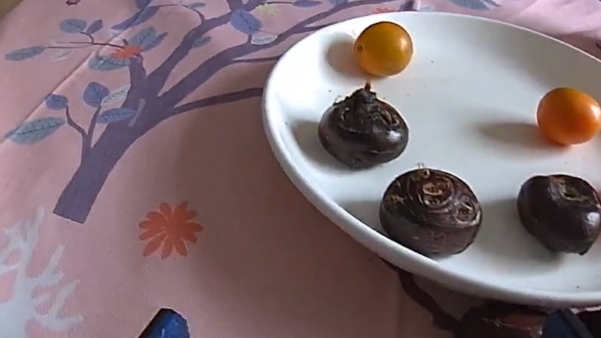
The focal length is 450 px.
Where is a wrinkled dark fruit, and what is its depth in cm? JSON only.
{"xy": [363, 130], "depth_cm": 21.2}
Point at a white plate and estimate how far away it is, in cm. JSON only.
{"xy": [473, 84], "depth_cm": 30.0}
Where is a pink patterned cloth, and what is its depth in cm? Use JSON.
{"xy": [90, 176], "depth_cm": 21.5}
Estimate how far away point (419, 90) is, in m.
0.288
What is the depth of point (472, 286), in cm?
14.5
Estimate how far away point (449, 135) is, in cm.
25.6
